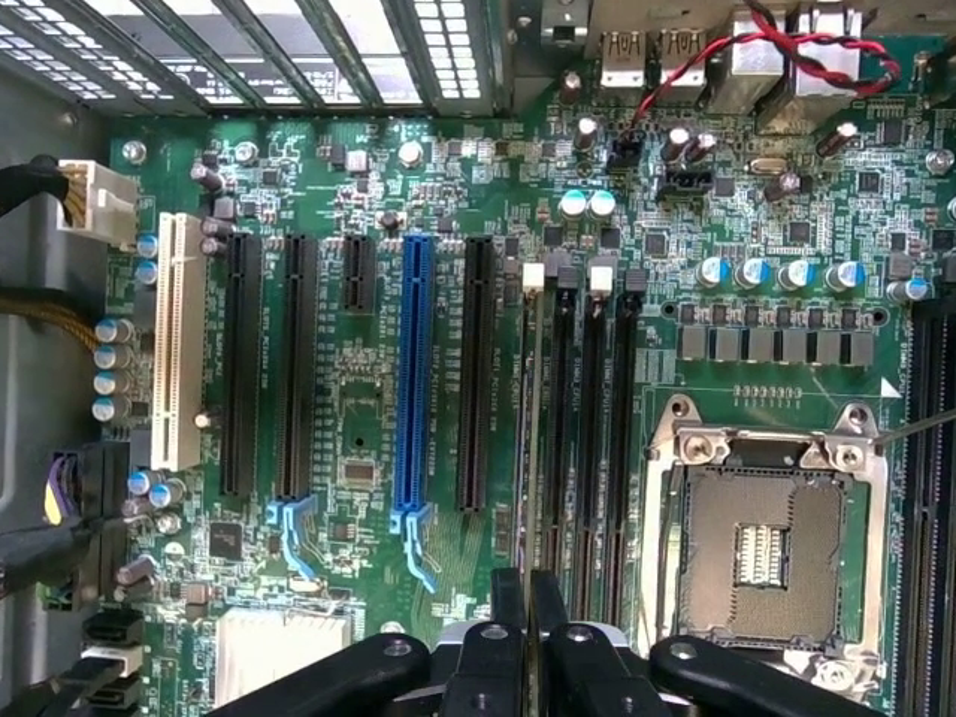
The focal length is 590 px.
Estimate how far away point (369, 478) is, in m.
0.20
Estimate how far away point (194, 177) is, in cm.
19.6
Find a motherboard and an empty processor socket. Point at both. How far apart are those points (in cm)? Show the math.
Motherboard: pixel (360, 405), depth ≈ 20.4 cm
Empty processor socket: pixel (764, 538), depth ≈ 19.1 cm
Offset in the image plane ≈ 14.1 cm
Depth offset = 20.4 − 19.1 = 1.3 cm
Straight-line distance = √(offset in the image plane² + depth offset²) = √(14.1² + 1.3²) = 14.2 cm
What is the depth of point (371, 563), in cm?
20.4
